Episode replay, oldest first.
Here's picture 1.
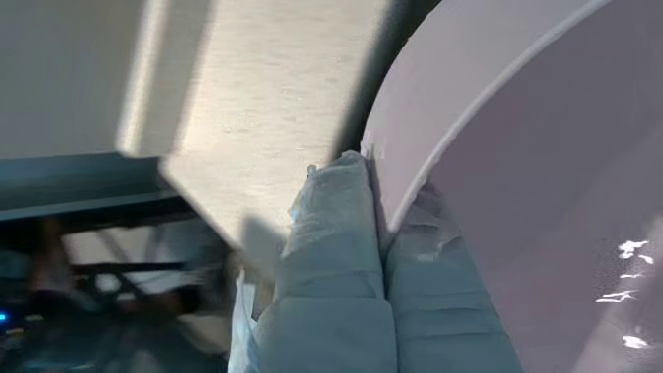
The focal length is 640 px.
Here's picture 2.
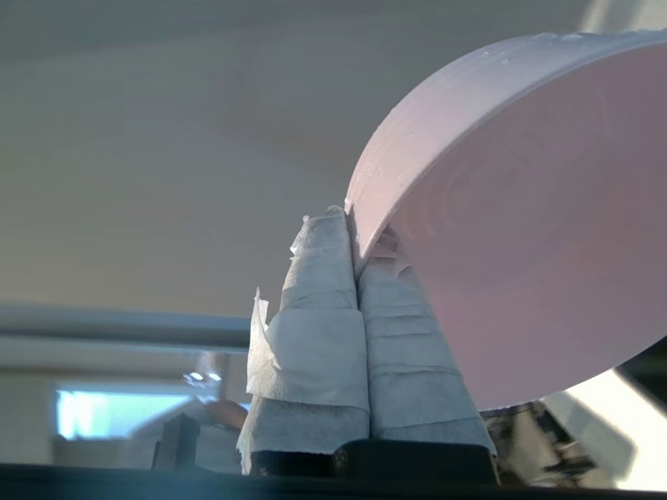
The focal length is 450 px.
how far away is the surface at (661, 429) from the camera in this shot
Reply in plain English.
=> The camera sees the surface at (661, 429) at a depth of 43.0 centimetres.
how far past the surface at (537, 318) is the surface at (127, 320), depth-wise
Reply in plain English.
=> The surface at (127, 320) sits deeper in the scene than the surface at (537, 318), by 35.7 centimetres.
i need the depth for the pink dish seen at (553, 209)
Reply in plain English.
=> The pink dish seen at (553, 209) is at a depth of 18.9 centimetres.
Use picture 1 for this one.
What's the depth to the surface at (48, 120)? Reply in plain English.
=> The surface at (48, 120) sits 48.6 centimetres from the camera.
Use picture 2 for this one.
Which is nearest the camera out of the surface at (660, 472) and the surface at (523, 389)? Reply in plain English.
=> Comparing the surface at (660, 472) with the surface at (523, 389), the nearer to the camera is the surface at (523, 389).
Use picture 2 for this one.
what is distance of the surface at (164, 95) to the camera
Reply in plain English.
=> The surface at (164, 95) lies at roughly 45.7 centimetres from the camera.
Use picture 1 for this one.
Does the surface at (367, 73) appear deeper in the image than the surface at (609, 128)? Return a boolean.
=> true
